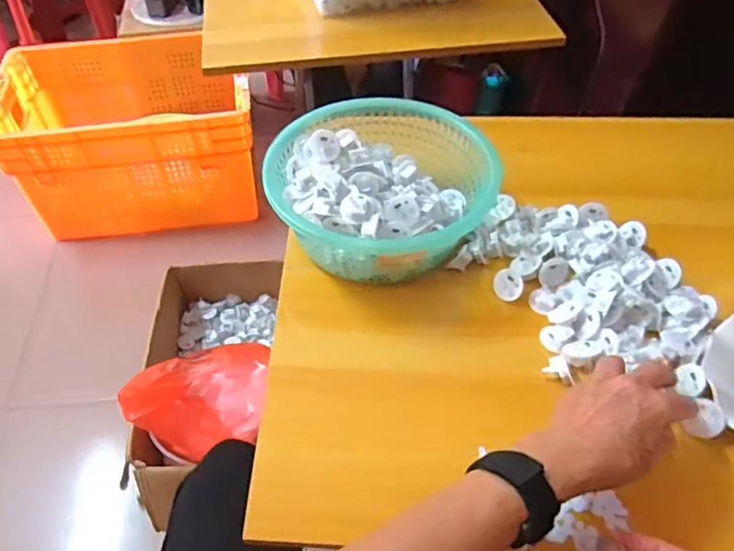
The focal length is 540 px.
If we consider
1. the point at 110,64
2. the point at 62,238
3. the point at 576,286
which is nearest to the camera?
the point at 576,286

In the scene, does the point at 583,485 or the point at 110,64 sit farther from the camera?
the point at 110,64

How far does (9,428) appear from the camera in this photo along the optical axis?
3.512 ft

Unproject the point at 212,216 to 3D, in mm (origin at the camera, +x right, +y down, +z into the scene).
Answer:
(-390, -140, 1351)

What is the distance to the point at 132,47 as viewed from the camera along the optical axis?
142.9cm

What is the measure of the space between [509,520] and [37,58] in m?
1.582

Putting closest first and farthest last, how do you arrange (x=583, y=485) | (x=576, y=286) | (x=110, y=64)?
(x=583, y=485)
(x=576, y=286)
(x=110, y=64)

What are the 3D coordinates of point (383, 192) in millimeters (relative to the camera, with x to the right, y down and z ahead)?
(14, -84, 594)

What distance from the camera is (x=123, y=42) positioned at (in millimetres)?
1428

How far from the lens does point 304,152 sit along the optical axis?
0.605 m

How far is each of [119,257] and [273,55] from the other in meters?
0.723

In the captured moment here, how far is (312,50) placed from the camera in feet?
3.521

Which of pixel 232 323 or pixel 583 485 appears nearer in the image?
pixel 583 485

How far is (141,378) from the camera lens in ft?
2.425

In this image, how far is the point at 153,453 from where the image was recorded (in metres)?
0.807

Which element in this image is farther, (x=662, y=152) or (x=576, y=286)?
(x=662, y=152)

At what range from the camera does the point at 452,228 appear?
545 mm

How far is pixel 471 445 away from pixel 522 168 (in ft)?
1.480

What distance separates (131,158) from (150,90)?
0.392 metres

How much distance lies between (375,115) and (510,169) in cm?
22.8

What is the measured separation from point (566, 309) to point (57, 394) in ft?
3.744

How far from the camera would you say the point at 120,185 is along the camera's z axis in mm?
1225

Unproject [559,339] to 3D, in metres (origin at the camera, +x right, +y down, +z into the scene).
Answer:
(0.183, 0.065, 0.542)
